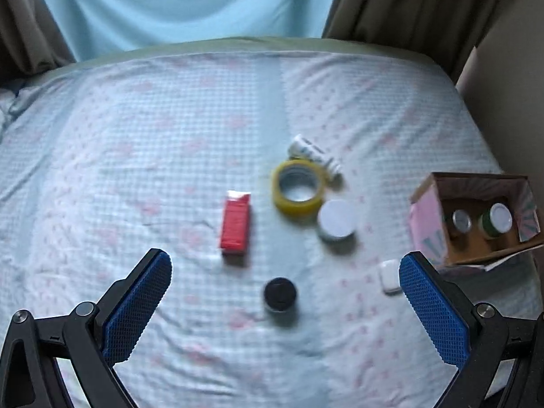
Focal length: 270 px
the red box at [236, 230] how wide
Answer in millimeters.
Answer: That'd be about 46 millimeters.
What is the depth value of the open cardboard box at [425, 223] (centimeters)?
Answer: I'd say 45.4 centimeters.
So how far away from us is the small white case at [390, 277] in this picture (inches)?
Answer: Somewhere near 17.3 inches.
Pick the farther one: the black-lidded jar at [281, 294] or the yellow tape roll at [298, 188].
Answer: I'd go with the yellow tape roll.
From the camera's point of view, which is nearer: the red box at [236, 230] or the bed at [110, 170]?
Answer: the red box
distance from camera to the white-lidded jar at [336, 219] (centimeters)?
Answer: The depth is 46.5 centimeters.
